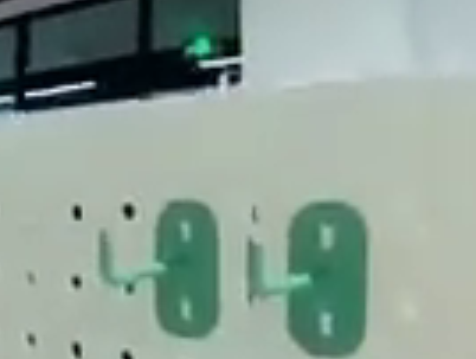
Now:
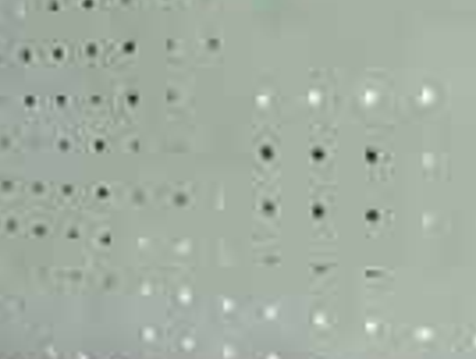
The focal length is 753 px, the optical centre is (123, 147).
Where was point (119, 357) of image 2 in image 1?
out of view
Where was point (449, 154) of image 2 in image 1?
out of view
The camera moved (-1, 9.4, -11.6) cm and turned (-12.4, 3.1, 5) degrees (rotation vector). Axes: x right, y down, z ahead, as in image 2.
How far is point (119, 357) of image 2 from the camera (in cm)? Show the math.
Match in image 1: out of view, so can't triangulate
Depth ≈ 42.1 cm
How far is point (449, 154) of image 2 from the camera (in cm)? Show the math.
Match in image 1: out of view, so can't triangulate
Depth ≈ 28.7 cm
